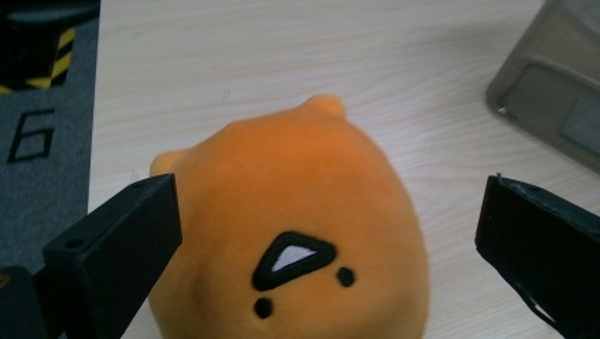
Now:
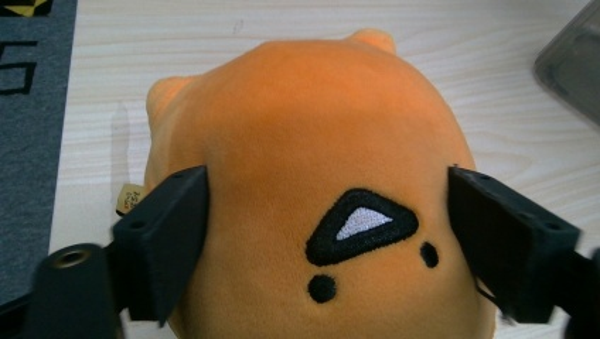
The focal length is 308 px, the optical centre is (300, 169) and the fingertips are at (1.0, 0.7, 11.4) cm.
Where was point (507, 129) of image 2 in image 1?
[465, 156]
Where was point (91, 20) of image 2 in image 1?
[105, 105]
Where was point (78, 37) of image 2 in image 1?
[96, 120]
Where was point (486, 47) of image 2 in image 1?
[442, 85]
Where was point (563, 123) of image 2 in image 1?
[516, 145]
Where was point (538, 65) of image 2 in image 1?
[489, 96]
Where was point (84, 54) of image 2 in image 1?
[101, 134]
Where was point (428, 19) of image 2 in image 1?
[388, 67]
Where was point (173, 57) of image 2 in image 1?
[173, 127]
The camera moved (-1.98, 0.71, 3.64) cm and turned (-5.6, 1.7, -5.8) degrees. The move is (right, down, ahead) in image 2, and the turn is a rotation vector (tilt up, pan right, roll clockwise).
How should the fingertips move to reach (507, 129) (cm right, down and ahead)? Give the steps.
Match in image 1: (465, 156)
Lens distortion: small
With the camera's turn undone = (465, 156) rotated by (5.6, -1.7, 5.8) degrees = (456, 142)
Disparity in x = 456 - 507 = -51 px
Pixels from centre = 456 - 300 = 156 px
Depth = (focal length × move right - pixels from centre × move ahead) / disparity = (308 × (-1.98) - 156 × 3.64) / (-51) = (-609.84 - 567.84) / (-51) = -1177.68 / (-51) = 23.1 cm
Right of the camera ≈ 15.7 cm
Down from the camera ≈ -3.1 cm
Offset = (right, down, depth) - fingertips = (15.7, -3.1, 23.1) - (1.0, 0.7, 11.4) = (14.7, -3.8, 11.7) cm
Would the fingertips close on that exact spot? no
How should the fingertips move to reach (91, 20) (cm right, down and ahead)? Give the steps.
Match in image 1: (105, 105)
Lens distortion: small
With the camera's turn undone = (105, 105) rotated by (5.6, -1.7, 5.8) degrees = (95, 50)
Disparity in y = 50 - 20 = 30 px
Pixels from centre = 50 - 169 = -119 px
Depth = (focal length × move down - pixels from centre × move ahead) / disparity = (308 × 0.71 - (-119) × 3.64) / 30 = (218.68 - (-433.16)) / 30 = 651.84 / 30 = 21.7 cm
Right of the camera ≈ -14.9 cm
Down from the camera ≈ -10.7 cm
Offset = (right, down, depth) - fingertips = (-14.9, -10.7, 21.7) - (1.0, 0.7, 11.4) = (-15.9, -11.4, 10.3) cm
Would the fingertips close on that exact spot? no
